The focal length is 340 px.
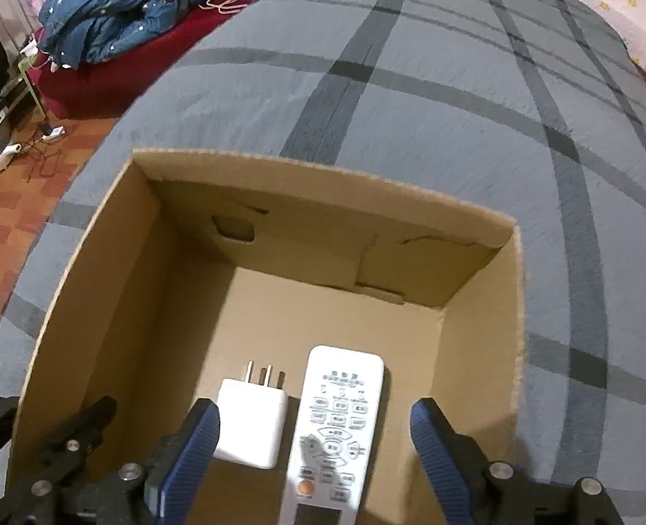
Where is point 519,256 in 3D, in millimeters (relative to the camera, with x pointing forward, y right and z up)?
(143, 94, 6)

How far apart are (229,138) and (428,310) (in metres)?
0.255

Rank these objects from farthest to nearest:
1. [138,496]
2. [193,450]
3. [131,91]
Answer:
[131,91] > [193,450] > [138,496]

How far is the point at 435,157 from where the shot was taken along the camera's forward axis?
32.1 cm

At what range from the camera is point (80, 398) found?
13.6 cm

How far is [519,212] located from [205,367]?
1.038ft

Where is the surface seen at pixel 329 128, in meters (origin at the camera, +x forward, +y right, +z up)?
(0.334, 0.007, 0.142)

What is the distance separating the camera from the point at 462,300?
0.687ft

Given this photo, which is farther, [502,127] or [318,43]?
[318,43]

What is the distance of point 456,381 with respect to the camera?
0.587 ft

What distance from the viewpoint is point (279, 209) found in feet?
0.618

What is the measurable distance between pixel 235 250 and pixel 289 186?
8.9cm

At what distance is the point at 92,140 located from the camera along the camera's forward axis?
121.4cm

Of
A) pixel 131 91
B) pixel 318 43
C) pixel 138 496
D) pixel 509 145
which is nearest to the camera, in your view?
pixel 138 496

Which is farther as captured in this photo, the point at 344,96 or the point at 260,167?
the point at 344,96

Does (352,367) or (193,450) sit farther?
(352,367)

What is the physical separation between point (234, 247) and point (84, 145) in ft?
4.986

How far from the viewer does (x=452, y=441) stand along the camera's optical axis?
0.086 metres

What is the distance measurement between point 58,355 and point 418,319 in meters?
0.235

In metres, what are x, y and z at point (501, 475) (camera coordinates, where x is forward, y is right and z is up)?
(0.067, 0.049, -0.055)

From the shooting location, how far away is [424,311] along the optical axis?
0.804ft

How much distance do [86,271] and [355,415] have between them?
0.573 feet

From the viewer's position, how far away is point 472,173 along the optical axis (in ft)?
1.029
